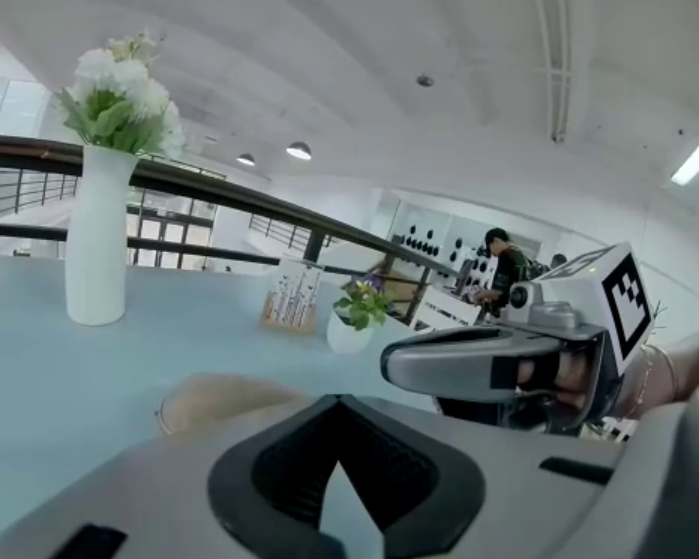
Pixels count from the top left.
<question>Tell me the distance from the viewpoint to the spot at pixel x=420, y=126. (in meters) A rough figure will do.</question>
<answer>3.65 meters</answer>
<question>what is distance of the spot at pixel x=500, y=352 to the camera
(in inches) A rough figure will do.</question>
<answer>4 inches</answer>
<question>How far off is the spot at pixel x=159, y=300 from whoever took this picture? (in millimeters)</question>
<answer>342 millimeters</answer>
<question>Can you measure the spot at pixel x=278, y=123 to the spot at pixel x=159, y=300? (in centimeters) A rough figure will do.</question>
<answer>539 centimeters</answer>
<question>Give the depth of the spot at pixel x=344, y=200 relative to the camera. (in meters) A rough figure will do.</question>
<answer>4.89 meters</answer>
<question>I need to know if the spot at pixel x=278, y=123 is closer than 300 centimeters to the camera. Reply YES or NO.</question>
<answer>NO</answer>
